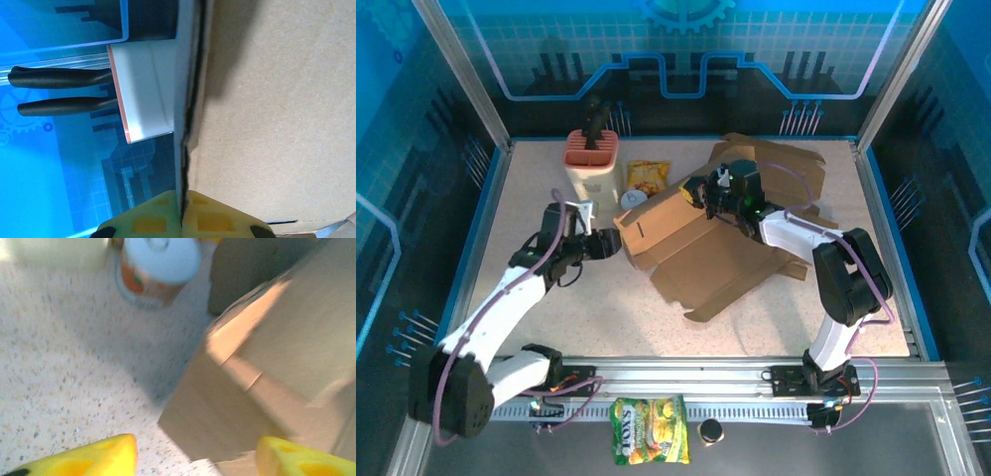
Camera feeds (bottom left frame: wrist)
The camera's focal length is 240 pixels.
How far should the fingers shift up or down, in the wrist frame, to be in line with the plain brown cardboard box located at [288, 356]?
Target offset 0.030 m up.
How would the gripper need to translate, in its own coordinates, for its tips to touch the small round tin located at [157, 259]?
Shift 0.036 m left, 0.059 m up and 0.166 m forward.
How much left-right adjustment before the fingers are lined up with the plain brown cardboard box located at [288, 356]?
Looks like 0.039 m right.
